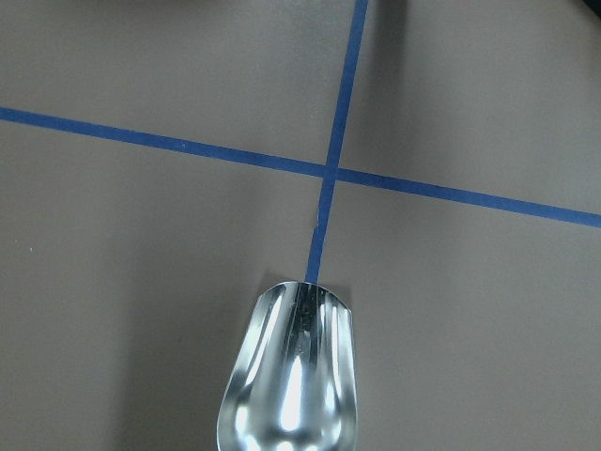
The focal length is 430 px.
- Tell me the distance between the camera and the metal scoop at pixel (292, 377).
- 31.2 cm
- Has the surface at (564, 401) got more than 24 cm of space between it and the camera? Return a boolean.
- true
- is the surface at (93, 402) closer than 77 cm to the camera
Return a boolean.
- true
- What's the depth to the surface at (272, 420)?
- 30.5 cm
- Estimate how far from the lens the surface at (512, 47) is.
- 35.1 cm
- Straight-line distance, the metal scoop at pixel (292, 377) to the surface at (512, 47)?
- 31.1 cm
